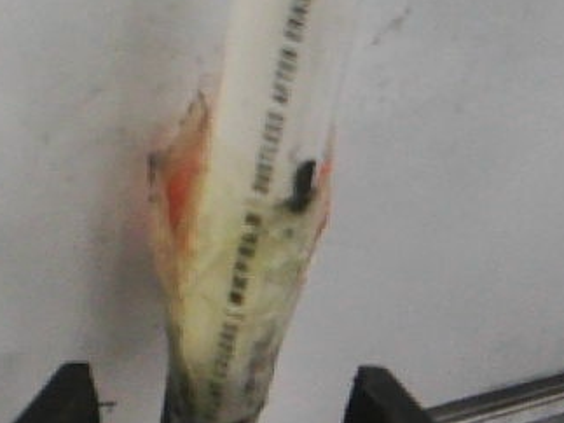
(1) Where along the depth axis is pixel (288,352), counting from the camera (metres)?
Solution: 0.165
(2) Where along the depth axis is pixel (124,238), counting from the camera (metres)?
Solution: 0.129
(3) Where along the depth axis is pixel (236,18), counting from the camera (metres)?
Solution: 0.099
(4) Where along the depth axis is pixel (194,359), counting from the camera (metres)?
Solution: 0.117
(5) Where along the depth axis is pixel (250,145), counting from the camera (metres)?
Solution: 0.101
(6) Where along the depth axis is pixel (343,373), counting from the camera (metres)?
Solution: 0.177
